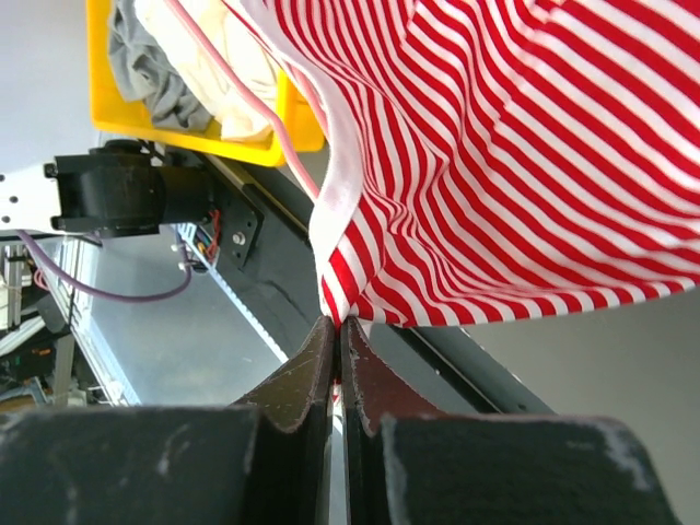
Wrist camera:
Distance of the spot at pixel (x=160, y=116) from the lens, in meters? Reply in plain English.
From where the picture was taken, the spot at pixel (x=160, y=116) is about 0.479 meters away.
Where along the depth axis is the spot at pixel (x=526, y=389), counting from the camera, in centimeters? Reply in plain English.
The spot at pixel (x=526, y=389) has a depth from the camera of 29.4 centimeters.
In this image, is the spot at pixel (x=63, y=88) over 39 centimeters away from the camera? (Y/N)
Y.
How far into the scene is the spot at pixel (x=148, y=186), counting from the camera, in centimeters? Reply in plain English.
Relative to the camera, the spot at pixel (x=148, y=186) sits at a depth of 40.0 centimeters.
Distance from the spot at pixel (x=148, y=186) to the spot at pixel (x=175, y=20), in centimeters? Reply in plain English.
In the real scene, the spot at pixel (x=175, y=20) and the spot at pixel (x=148, y=186) are separated by 15.8 centimeters, point to point.
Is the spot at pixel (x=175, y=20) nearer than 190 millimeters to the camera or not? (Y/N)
N.
